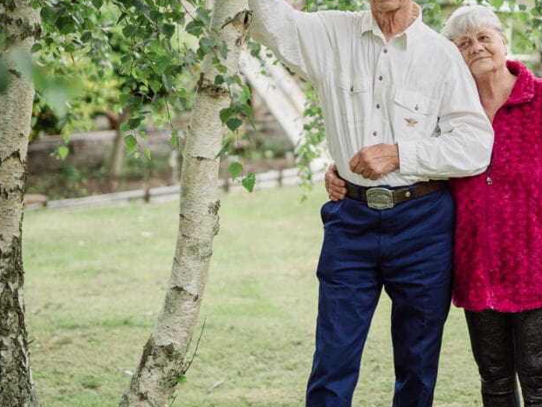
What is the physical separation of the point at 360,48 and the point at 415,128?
344mm

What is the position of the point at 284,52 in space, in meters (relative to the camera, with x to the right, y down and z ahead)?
(0.05, -0.52, 3.43)

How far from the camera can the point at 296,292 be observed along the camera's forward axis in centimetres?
719

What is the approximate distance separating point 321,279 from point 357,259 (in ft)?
0.55

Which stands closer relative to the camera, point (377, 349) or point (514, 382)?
point (514, 382)

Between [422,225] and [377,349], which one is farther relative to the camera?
[377,349]

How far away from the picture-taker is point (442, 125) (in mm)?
3331

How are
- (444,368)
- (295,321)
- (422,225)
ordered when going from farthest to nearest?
(295,321), (444,368), (422,225)

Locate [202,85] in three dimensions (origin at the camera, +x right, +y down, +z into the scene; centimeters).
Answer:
(-21, -36, 305)

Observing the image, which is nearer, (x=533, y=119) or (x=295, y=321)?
(x=533, y=119)

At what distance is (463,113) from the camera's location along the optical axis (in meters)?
3.29

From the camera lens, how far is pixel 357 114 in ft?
11.0

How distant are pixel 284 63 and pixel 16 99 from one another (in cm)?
98

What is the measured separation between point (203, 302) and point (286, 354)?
1393 mm

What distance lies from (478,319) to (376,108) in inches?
33.1

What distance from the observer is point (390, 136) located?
3.32 meters

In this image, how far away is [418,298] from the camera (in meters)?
3.38

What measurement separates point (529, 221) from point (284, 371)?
93.2 inches

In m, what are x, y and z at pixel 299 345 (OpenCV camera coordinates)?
(0.17, 0.85, 5.88)

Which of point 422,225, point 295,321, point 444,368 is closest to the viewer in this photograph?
point 422,225

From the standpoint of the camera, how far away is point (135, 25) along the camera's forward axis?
287 cm

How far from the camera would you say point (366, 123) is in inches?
132

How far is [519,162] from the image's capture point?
3.35m
